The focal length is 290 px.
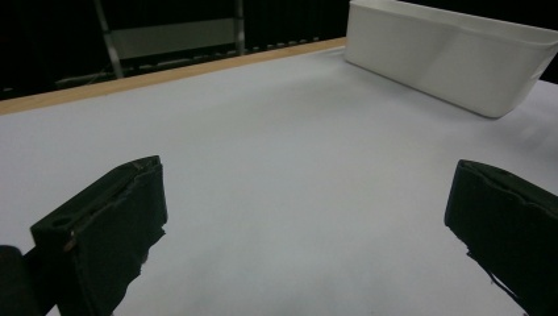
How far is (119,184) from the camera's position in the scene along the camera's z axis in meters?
0.070

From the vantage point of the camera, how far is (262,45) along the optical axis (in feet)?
8.150

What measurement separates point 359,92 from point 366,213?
22.9 centimetres

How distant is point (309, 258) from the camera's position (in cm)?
19.5

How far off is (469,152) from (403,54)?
18.1cm

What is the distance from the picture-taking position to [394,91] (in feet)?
1.356

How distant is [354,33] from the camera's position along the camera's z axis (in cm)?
46.6

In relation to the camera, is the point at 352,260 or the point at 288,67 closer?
the point at 352,260

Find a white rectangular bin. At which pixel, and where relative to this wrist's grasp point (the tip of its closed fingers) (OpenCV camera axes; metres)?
(453, 55), offset (0.212, -0.137, 0.247)

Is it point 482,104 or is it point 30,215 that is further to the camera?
point 482,104

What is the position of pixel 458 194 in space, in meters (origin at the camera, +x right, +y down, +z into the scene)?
(0.054, 0.011, 0.085)

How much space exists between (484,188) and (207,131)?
10.84 inches

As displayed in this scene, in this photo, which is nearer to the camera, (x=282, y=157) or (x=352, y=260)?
(x=352, y=260)

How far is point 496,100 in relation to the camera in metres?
0.344

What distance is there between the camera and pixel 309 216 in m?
0.224

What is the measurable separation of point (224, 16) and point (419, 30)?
5.493 ft

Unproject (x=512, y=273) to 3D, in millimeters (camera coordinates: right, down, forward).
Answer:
(58, 28, 70)

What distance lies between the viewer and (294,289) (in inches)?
7.01
